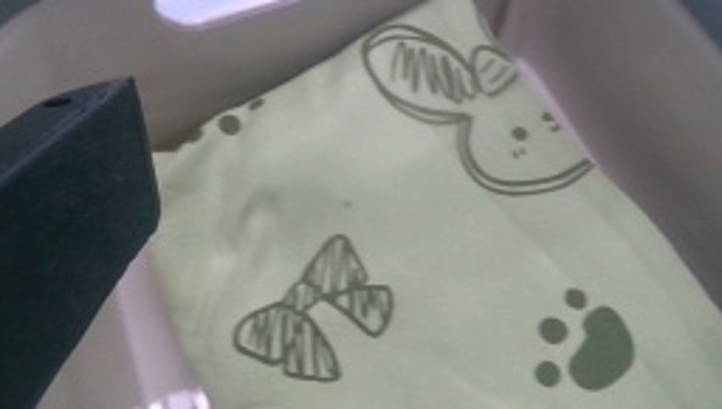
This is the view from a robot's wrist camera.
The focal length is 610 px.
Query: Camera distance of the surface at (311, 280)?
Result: Around 18 centimeters
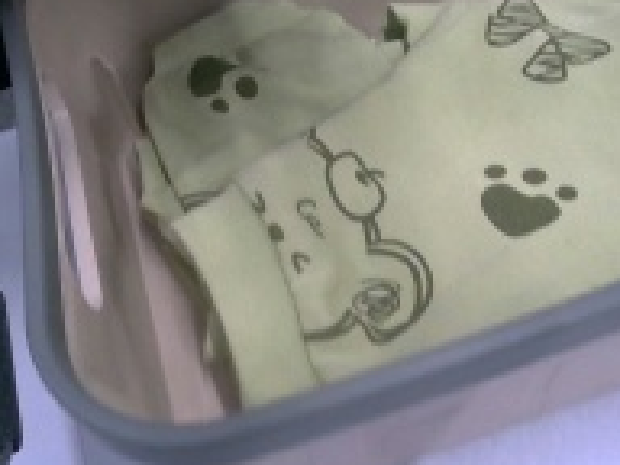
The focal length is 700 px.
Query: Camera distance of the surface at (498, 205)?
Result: Around 21 centimeters
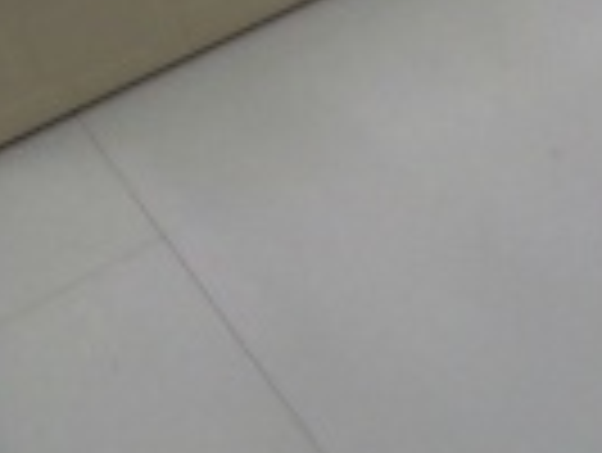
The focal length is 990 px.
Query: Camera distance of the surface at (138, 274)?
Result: Around 26 centimeters
